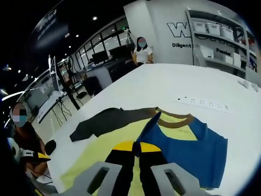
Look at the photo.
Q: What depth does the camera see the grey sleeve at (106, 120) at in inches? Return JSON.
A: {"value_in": 11.9}
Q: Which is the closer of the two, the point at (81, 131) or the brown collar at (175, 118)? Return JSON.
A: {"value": "brown collar at (175, 118)"}
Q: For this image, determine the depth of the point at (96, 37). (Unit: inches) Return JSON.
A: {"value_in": 124.3}
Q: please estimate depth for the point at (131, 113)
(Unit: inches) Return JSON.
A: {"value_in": 12.2}
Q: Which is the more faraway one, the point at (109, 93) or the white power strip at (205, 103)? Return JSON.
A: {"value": "point at (109, 93)"}
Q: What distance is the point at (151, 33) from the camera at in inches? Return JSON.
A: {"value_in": 65.1}
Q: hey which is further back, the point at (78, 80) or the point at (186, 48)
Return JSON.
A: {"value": "point at (78, 80)"}
